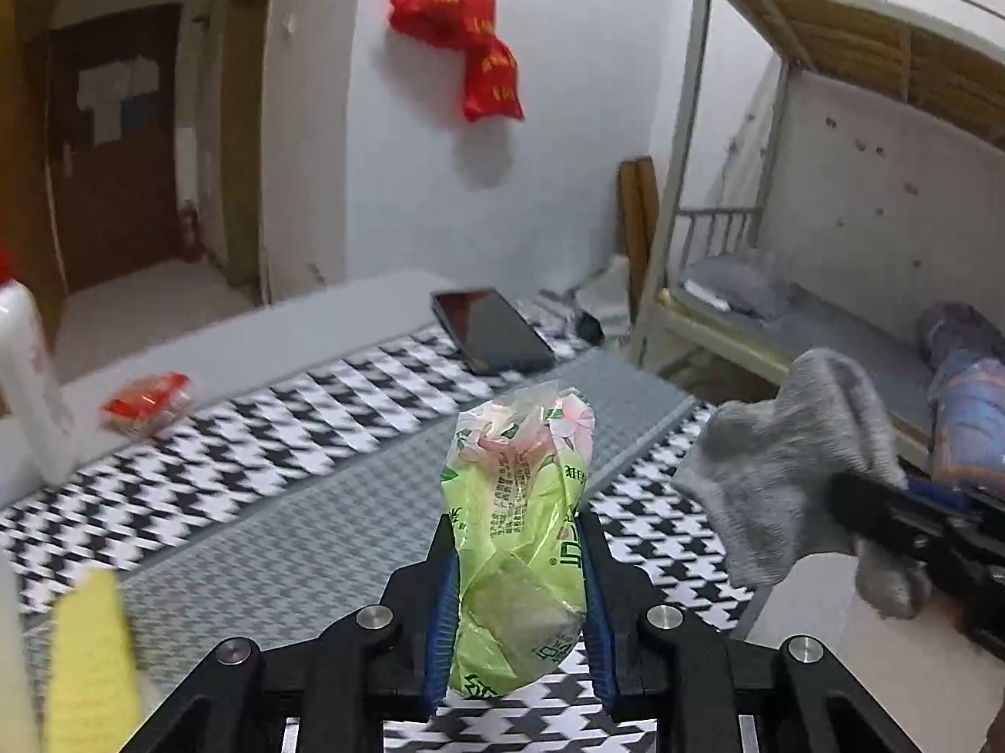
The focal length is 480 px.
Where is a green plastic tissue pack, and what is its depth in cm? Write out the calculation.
Position in the image: (520, 451)
Endpoints: (454, 536), (578, 542)
Apparent size = √((578 - 454)² + (542 - 536)²) = 124 px
Real size ≈ 3.0 cm
Depth = focal length · real size / apparent size = 480 · 3.0 / 124 = 11.6 cm
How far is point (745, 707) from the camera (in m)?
0.06
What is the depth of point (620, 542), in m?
0.26
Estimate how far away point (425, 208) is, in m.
1.39
